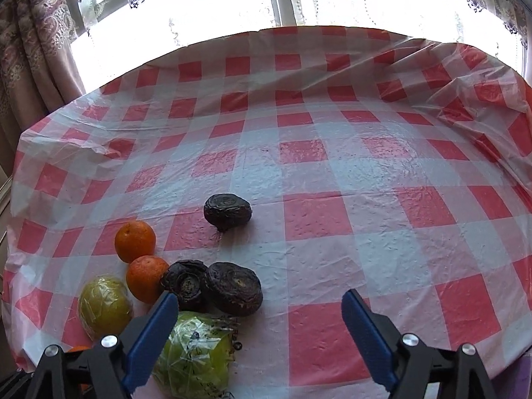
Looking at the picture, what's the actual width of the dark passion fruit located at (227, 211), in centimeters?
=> 3.9 cm
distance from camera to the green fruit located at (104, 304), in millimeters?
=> 148 mm
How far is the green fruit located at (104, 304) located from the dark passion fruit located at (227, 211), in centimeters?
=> 12.9 cm
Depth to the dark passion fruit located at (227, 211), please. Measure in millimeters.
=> 184 mm
